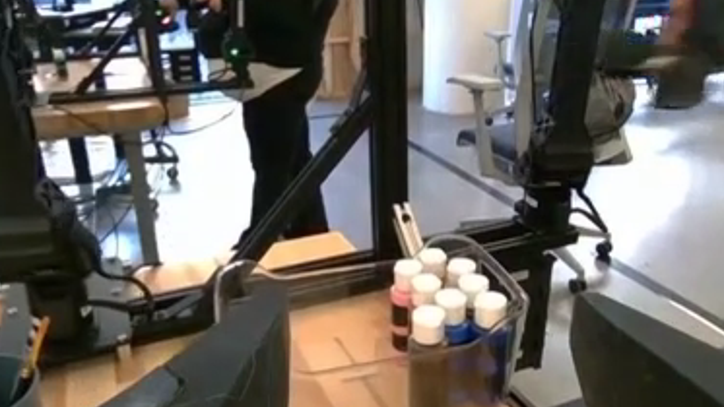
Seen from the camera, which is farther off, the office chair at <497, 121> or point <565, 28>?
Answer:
the office chair at <497, 121>
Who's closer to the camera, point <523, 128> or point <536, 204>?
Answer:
point <536, 204>
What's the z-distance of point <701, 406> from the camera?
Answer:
approximately 67 mm
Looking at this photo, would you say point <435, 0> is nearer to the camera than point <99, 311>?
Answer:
no
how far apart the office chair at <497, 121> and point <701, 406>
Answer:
approximately 2346 mm
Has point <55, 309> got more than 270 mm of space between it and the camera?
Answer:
yes
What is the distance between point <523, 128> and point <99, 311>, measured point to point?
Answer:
approximately 1730 mm
